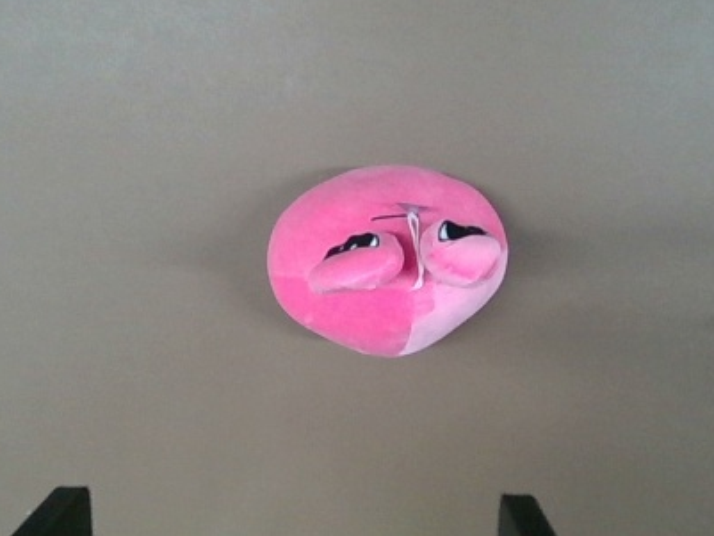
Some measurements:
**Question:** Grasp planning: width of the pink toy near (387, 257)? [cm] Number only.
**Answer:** 18.1

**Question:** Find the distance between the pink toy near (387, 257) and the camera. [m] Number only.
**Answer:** 0.436

